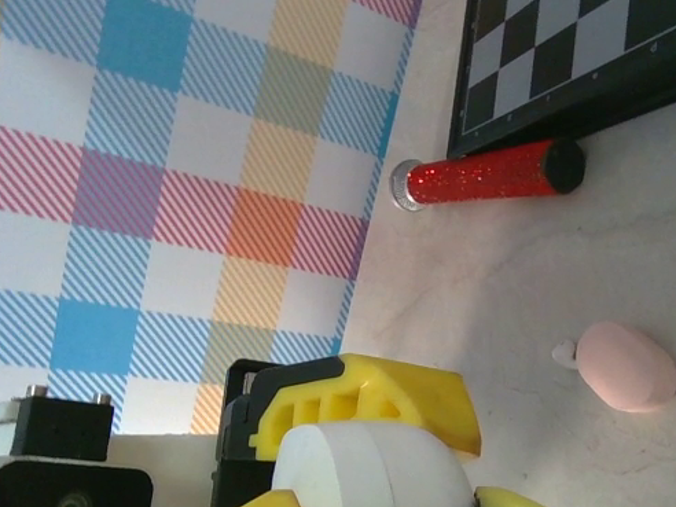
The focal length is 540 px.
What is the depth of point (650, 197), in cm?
32.8
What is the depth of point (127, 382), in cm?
67.9
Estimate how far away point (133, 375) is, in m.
0.68
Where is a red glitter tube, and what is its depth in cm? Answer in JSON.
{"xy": [540, 168], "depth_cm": 36.5}
